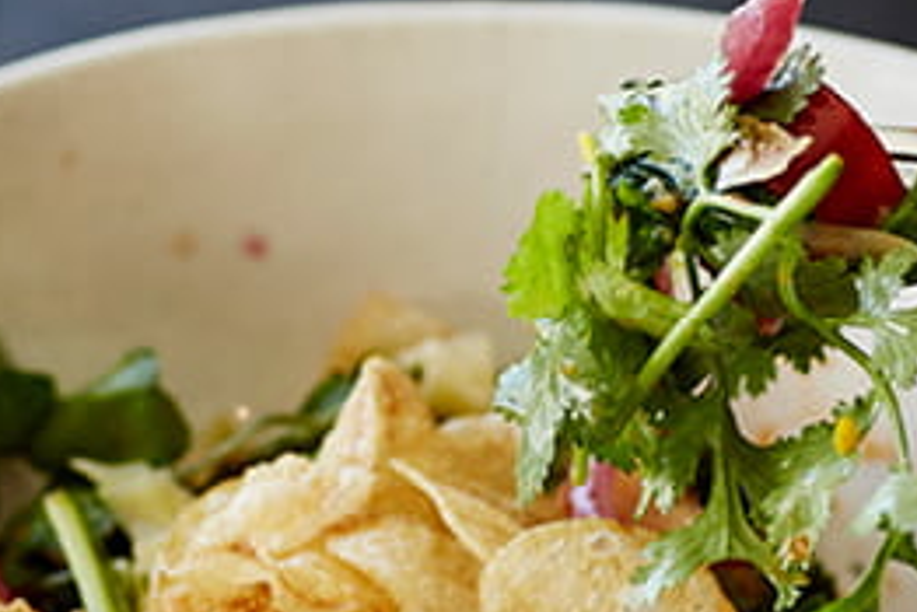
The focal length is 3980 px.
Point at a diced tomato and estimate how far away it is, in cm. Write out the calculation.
Location: (859, 162)
Endpoints: (813, 92), (880, 222)
Size in pixels = √((880 − 813)² + (222 − 92)²) = 146 px
True size ≈ 1.7 cm
Depth = focal length × true size ÷ size in pixels = 3980 × 1.7 ÷ 146 = 46.3 cm
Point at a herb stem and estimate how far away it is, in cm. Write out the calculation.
Location: (740, 267)
Endpoints: (638, 386), (838, 159)
Size in pixels = √((838 − 638)² + (386 − 159)²) = 303 px
True size ≈ 3.4 cm
Depth = focal length × true size ÷ size in pixels = 3980 × 3.4 ÷ 303 = 44.7 cm
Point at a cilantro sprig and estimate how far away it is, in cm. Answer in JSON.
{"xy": [743, 323], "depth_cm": 46.1}
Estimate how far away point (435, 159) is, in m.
0.575
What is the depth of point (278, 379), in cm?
58.3
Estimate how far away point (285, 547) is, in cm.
50.6
